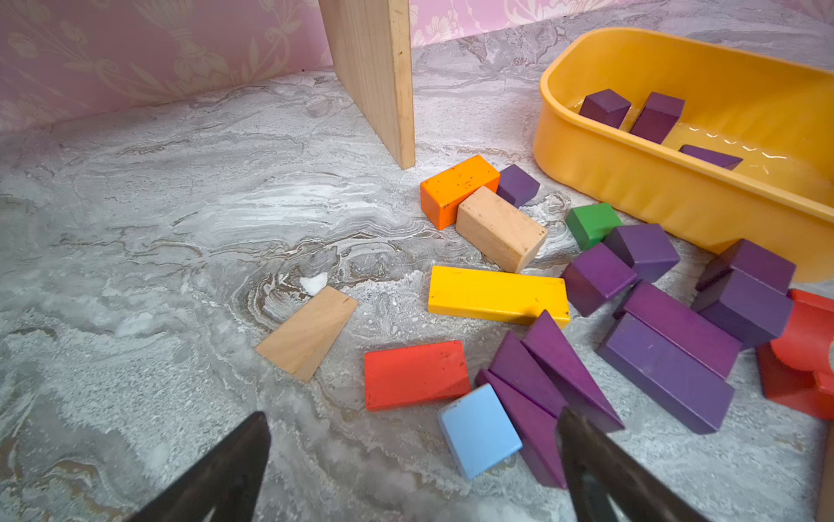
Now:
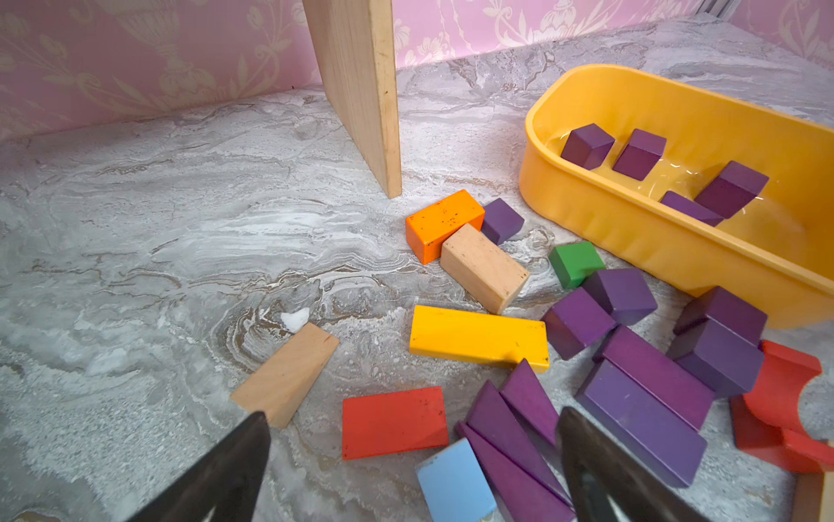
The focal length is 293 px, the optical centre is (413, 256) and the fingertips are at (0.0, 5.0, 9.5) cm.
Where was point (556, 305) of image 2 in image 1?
[575, 260]
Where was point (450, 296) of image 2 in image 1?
[466, 258]
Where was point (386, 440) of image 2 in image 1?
[408, 390]
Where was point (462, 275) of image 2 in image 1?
[478, 236]
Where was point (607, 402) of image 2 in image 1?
[630, 352]
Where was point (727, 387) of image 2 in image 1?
[755, 335]
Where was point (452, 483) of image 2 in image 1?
[476, 424]
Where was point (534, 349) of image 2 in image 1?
[555, 304]
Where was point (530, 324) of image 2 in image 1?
[549, 281]
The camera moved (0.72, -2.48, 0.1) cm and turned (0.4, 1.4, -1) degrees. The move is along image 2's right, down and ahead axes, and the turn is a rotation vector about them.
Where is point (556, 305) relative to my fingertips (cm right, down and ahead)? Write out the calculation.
Match in image 1: (575, 260)
Lens distortion: small
With the camera's turn undone = (575, 260) rotated by (-0.4, -1.4, 1) degrees = (566, 265)
Shift in y = 265 - 305 = -40 px
Pixels from centre = 265 - 256 = 9 px
Depth = (focal length · move down - pixels from centre · move ahead) / shift = (293 · (-2.48) - 9 · 0.1) / (-40) = (-726.64 - 0.9) / (-40) = -727.54 / (-40) = 18.2 cm
Right of the camera = (x - centre x) · depth / focal length = (556 - 413) · 18.2 / 293 = 8.9 cm
Down from the camera = (y - centre y) · depth / focal length = (305 - 256) · 18.2 / 293 = 3.0 cm
From the fingertips = (right, down, depth) - fingertips = (8.9, 3.0, 18.2) - (0.0, 5.0, 9.5) = (8.9, -2.0, 8.7) cm
Between the fingers? no
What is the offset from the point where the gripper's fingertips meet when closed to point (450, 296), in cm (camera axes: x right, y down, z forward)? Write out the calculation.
Match in image 1: (466, 258)
Lens distortion: small, but non-square pixels can throw off triangulation
Depth by eye ≈ 22.8 cm
Right of the camera ≈ 2.8 cm
Down from the camera ≈ 2.9 cm
From the fingertips = (right, down, depth) - fingertips = (2.8, 2.9, 22.8) - (0.0, 5.0, 9.5) = (2.8, -2.1, 13.3) cm
Between the fingers? no
